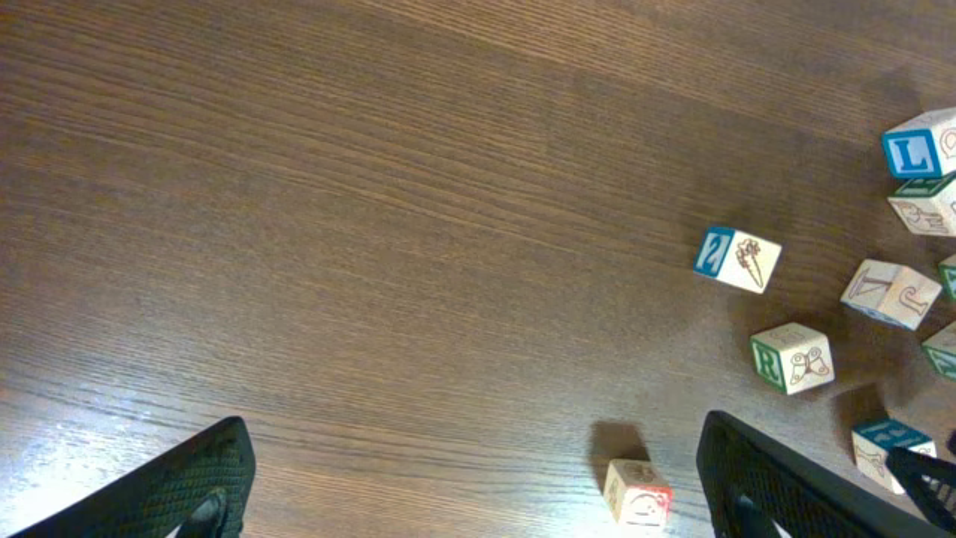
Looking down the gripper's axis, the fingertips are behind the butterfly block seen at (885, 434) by 7 inches.
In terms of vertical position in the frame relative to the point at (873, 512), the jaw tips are further up.
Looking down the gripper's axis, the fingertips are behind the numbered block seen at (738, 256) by 7 inches.
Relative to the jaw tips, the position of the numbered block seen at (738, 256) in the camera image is higher.
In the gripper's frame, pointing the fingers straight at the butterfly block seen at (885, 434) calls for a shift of 11 inches to the right and 6 inches down.
